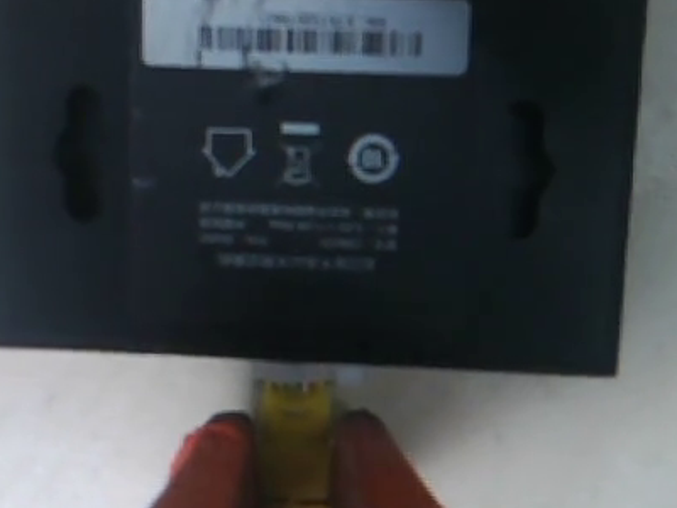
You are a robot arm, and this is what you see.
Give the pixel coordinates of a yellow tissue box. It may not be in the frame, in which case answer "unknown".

unknown

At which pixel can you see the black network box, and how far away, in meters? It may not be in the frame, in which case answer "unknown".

(307, 168), 0.098m

